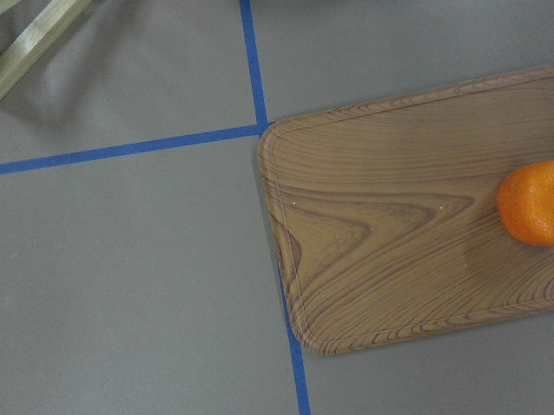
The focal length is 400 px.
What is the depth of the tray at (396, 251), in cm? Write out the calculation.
True size ~ 21.3 cm
Edge pixels: (402, 97), (449, 329)
Size in pixels = sqrt((449 - 402)**2 + (329 - 97)**2) = 237 px
Distance from the camera = focal length * true size / size in pixels = 400 * 21.3 / 237 = 35.9 cm
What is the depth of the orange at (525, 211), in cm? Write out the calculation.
True size ~ 6.3 cm
Edge pixels: (525, 166), (525, 242)
Size in pixels = 242 - 166 = 76 px
Distance from the camera = focal length * true size / size in pixels = 400 * 6.3 / 76 = 33.2 cm
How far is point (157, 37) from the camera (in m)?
0.389
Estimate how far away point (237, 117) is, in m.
0.383
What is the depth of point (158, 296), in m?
0.377
